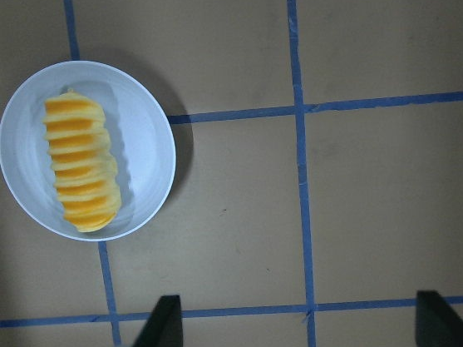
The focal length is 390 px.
Say how the jaws should travel, in their own frame, to arrive at the bread at (84, 166). Report lengths in centimeters.
Answer: Left: 20.7cm, up: 2.6cm and forward: 25.3cm
